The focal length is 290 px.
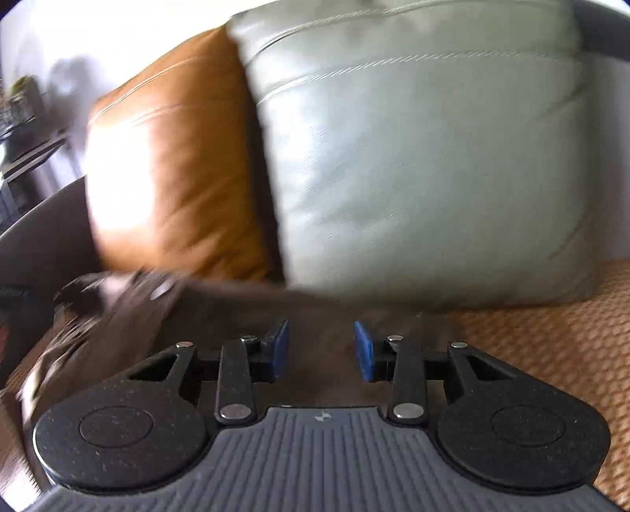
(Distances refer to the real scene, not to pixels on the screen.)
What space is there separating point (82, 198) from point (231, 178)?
20.09 inches

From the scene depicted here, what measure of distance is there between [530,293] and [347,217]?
25.4 centimetres

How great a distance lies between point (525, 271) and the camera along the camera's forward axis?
0.945ft

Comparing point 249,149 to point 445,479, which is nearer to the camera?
point 445,479

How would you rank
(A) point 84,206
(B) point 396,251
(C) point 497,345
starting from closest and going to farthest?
(C) point 497,345 < (B) point 396,251 < (A) point 84,206

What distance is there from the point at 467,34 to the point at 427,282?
0.983 ft

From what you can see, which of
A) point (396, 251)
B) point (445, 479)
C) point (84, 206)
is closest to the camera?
point (445, 479)

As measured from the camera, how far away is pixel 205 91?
33.7 cm

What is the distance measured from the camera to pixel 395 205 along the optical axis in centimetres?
31.4

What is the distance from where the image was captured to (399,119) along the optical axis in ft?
0.903

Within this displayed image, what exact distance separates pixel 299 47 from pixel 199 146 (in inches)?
7.59

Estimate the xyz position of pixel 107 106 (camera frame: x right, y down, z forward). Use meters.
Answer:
(-0.438, -0.317, 0.413)

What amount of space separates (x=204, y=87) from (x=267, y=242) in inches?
10.09

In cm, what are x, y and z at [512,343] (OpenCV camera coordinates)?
(18.4, 7.9, 22.4)

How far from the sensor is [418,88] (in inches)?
10.05

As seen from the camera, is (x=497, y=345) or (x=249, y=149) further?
(x=249, y=149)

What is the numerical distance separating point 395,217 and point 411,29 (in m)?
0.223

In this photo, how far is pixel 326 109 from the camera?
0.983 ft

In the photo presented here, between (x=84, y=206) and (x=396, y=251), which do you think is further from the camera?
(x=84, y=206)

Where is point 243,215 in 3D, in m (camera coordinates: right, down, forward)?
(-0.111, -0.066, 0.410)

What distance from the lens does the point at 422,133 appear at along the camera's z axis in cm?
27.4

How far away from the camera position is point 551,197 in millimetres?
252

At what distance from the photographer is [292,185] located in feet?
1.182
